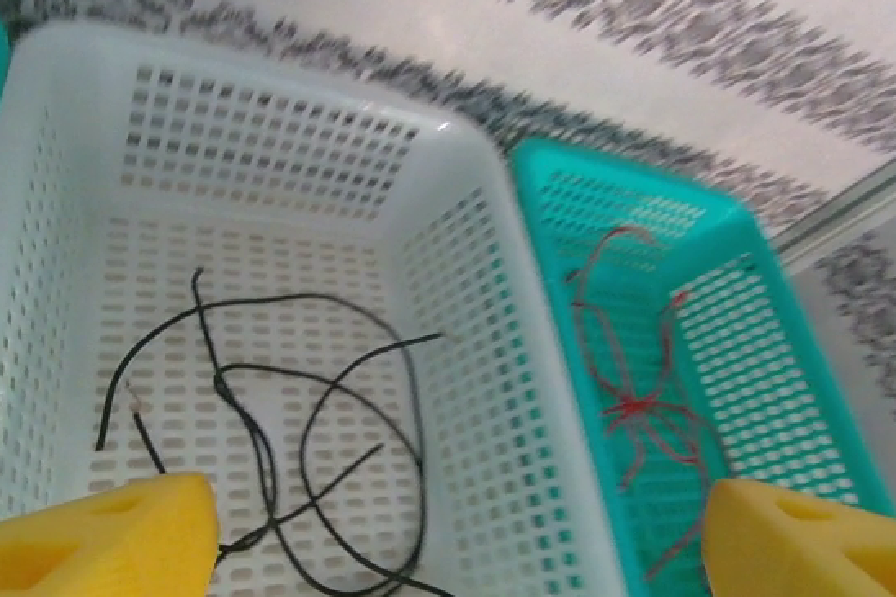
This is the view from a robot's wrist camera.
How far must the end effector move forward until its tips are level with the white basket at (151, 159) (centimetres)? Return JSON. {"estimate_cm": 28.7}
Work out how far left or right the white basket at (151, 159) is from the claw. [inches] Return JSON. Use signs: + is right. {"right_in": -7.0}
